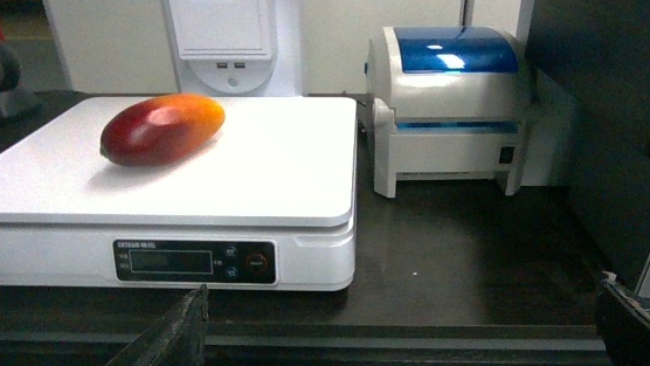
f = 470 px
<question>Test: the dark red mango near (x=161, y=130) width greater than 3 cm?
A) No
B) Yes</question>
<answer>B</answer>
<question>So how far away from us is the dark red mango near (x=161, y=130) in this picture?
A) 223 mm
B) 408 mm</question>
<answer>B</answer>
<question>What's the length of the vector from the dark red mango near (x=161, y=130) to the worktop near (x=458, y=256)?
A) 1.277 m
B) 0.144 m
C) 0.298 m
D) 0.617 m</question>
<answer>C</answer>
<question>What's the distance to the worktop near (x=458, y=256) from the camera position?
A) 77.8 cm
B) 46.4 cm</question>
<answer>B</answer>
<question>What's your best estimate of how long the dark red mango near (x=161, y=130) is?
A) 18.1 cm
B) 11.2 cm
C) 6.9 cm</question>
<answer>B</answer>
